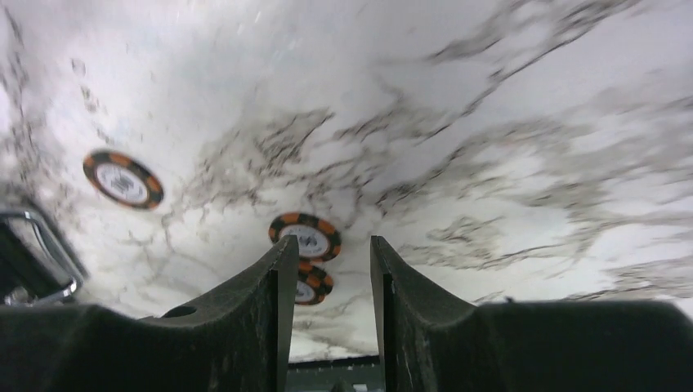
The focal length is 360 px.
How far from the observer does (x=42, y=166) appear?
18.8 cm

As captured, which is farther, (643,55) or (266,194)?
(266,194)

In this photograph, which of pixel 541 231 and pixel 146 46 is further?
pixel 541 231

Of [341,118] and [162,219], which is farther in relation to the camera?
[162,219]

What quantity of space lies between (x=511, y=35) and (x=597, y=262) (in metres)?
0.125

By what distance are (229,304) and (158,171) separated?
12.4cm

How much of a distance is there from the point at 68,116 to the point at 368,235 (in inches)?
5.92

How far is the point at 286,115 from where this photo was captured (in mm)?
138

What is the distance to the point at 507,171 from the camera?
140 millimetres

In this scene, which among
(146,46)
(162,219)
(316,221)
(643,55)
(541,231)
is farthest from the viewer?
(162,219)

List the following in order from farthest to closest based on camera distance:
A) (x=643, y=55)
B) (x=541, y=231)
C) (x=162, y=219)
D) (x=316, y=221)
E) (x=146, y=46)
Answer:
1. (x=162, y=219)
2. (x=316, y=221)
3. (x=541, y=231)
4. (x=146, y=46)
5. (x=643, y=55)

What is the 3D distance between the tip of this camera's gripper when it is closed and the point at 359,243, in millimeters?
43

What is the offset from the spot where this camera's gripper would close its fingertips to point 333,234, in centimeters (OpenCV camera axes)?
(-0.3, 0.1, 3.9)

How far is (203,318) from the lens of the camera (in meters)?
0.065

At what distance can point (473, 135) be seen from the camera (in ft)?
0.429

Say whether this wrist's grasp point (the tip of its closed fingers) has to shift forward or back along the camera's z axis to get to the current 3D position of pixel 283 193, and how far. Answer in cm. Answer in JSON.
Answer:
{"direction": "forward", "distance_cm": 2.2}

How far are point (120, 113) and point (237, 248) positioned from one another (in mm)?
97

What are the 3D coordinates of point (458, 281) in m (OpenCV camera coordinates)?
(0.062, 0.047, 0.200)

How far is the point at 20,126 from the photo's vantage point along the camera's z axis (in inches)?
6.63

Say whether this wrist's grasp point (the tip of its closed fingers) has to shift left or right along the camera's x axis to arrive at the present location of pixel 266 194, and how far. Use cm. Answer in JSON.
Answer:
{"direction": "left", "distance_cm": 3.5}

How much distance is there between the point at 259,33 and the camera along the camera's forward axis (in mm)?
117

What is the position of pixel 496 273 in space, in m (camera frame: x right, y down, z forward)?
(0.079, 0.040, 0.189)

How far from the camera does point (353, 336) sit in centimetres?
27.7

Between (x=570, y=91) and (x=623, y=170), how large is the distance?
0.141ft

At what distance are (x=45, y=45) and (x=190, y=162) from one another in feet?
0.219

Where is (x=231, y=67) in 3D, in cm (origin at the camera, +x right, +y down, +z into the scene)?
(-4.2, -4.7, 12.7)

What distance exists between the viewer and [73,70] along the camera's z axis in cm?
14.0
